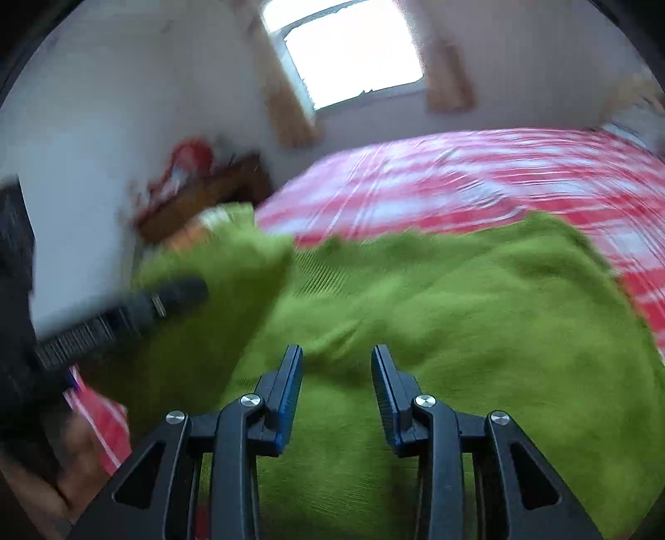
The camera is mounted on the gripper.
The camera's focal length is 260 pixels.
(1) Point (x=435, y=89) vs the sweater located at (x=457, y=315), which is nearer the lens?
Solution: sweater located at (x=457, y=315)
(2) How far is point (x=526, y=166) from where the picture was taken? Answer in mm. Roughly is fine.
Solution: 347
(3) Report the depth value at point (x=397, y=479). Answer in mm. Roughly is fine.
Solution: 84
(4) How far apart are the sweater located at (x=457, y=315) and point (x=278, y=204) in real space, point to point? Answer in mm. Roughly is fine.
Solution: 539
(5) What is the distance between point (x=526, y=166) and point (x=413, y=430), measured point to point? Answer in mm. Roughly is fine.
Solution: 523
(6) Looking at this photo, what's the depth of point (x=413, y=430)? Answer in mm. Roughly is fine.
Solution: 69
(7) Tell me how far into the scene point (x=278, y=204) sits, measured from the camera. Answer in mm. Roughly is fine.
Solution: 597
(8) Can you estimate how far point (x=435, y=89) is from point (x=402, y=232)? Answer in mm. Roughly is fine.
Solution: 1816
